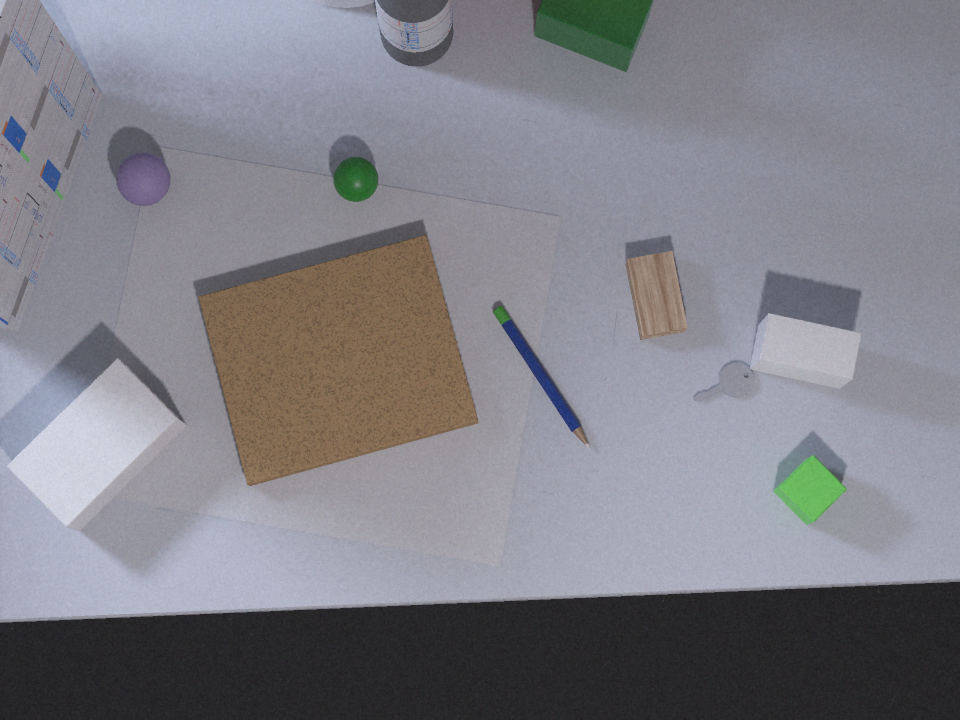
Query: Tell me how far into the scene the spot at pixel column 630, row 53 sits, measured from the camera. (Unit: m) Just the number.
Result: 1.59
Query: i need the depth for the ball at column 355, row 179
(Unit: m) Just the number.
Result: 1.59
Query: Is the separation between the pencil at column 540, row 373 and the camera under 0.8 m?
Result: Nope.
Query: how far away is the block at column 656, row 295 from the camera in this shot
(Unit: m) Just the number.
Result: 1.59
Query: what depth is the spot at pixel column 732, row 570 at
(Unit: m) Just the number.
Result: 1.58
